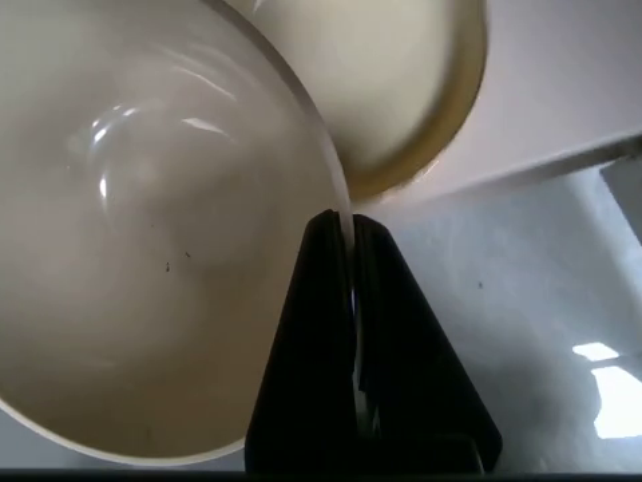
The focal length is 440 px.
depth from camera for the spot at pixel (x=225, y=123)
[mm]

About 161 mm.

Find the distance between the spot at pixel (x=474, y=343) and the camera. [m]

Close to 0.601 m.

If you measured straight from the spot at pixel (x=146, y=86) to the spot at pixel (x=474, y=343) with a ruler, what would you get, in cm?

Roughly 55.6 cm in a straight line.

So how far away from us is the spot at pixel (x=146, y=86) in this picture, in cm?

Around 16.0 cm.

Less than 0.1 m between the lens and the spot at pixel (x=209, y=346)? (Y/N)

N

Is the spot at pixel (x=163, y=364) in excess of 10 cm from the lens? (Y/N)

Y

